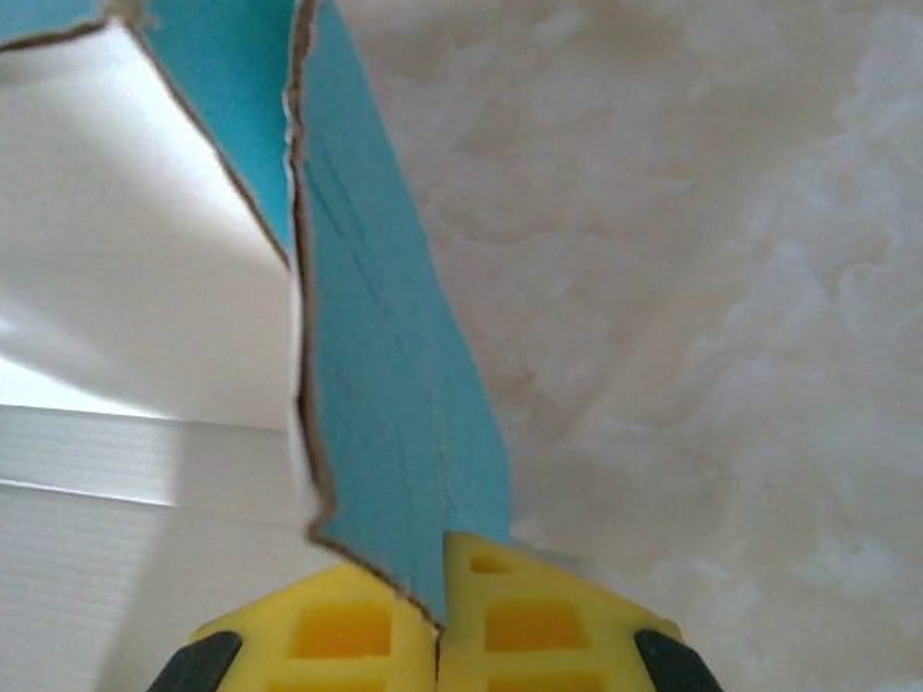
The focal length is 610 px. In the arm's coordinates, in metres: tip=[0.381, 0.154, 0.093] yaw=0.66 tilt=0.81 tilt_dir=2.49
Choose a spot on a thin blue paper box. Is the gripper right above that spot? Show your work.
Thin blue paper box: at (336, 239)
Going straight down, the gripper lands at: (431, 568)
Offset right in the image: about 0.001 m
Offset up in the image: about 0.034 m
Image right, in the arm's axes = (cos(yaw), sin(yaw)) = (cos(0.66), sin(0.66)) = (0.790, 0.613)
Image up, in the arm's axes = (-sin(yaw), cos(yaw)) = (-0.613, 0.790)
Move = offset right * image right + offset up * image up = 0.001 * (0.790, 0.613) + 0.034 * (-0.613, 0.790) = (-0.020, 0.027) m
New position = tip + move = (0.381, 0.154) + (-0.020, 0.027) = (0.361, 0.181) m
Length of the move = sqrt((-0.020)^2 + 0.027^2) = 0.034 m
Lined up (within 0.02 m)? 0.034 >= 0.02, so no
